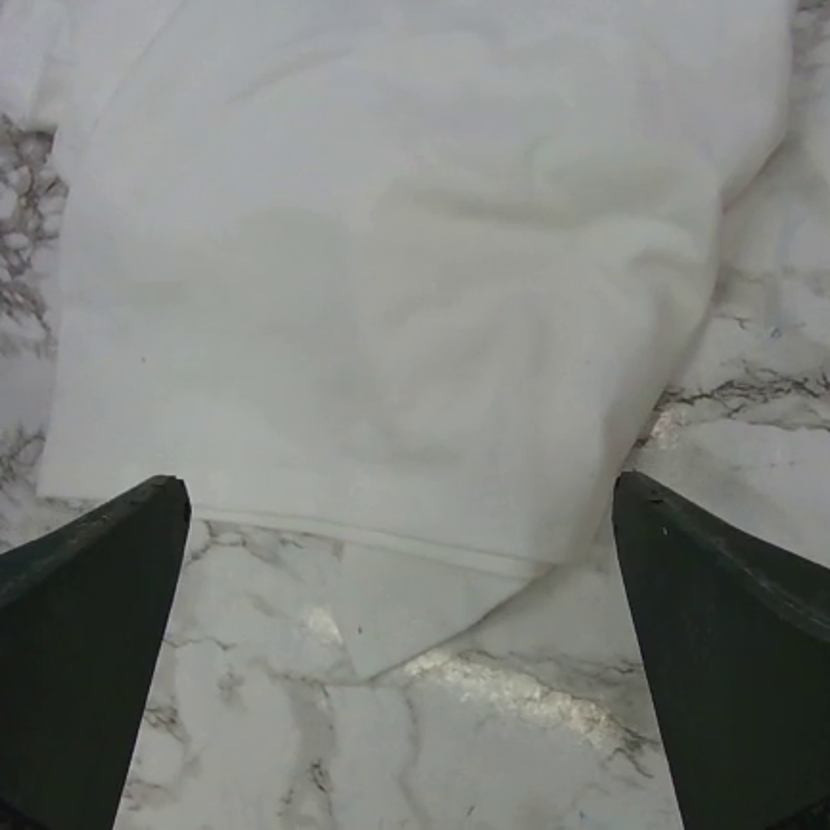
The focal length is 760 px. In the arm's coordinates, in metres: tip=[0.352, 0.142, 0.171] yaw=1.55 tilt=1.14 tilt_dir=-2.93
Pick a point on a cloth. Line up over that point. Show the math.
Cloth: at (403, 177)
Going straight down, the gripper lands at: (584, 517)
Offset right in the picture ≈ -0.058 m
Offset up in the picture ≈ 0.134 m
Picture right, in the arm's axes = (cos(yaw), sin(yaw)) = (cos(1.55), sin(1.55)) = (0.021, 1.000)
Picture up, in the arm's axes = (-sin(yaw), cos(yaw)) = (-1.000, 0.021)
Move = offset right × picture right + offset up × picture up = -0.058 × (0.021, 1.000) + 0.134 × (-1.000, 0.021) = (-0.135, -0.055) m
Goal = tip + move = (0.352, 0.142) + (-0.135, -0.055) = (0.217, 0.087) m
Distance to move = √((-0.135)² + (-0.055)²) = 0.146 m
Lined up before moving (within 0.02 m)? 0.146 ≥ 0.02, so no
